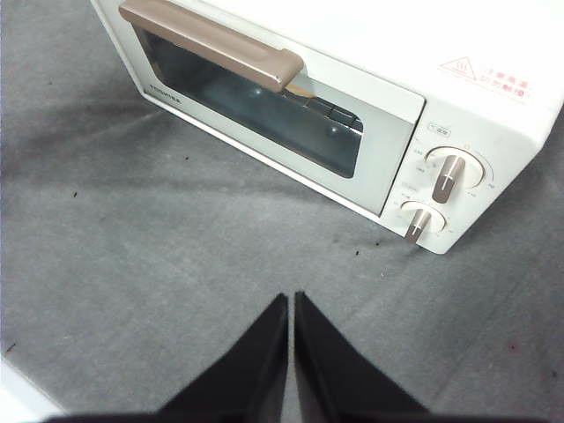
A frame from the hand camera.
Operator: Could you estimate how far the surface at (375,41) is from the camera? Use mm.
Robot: Close to 233 millimeters.
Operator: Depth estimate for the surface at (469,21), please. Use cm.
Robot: Maybe 23.7 centimeters.
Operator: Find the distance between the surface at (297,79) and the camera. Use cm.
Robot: The surface at (297,79) sits about 27.5 centimeters away.
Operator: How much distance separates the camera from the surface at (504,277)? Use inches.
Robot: 14.9 inches or so.
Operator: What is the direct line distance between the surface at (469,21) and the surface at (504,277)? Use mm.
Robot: approx 246 millimeters
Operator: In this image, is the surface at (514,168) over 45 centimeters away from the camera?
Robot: no
